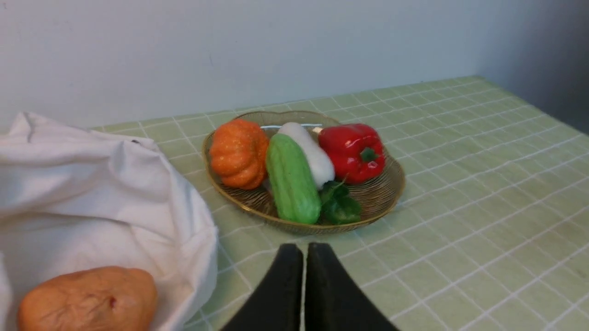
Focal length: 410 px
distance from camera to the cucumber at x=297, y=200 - 427 mm
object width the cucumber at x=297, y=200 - 46 mm
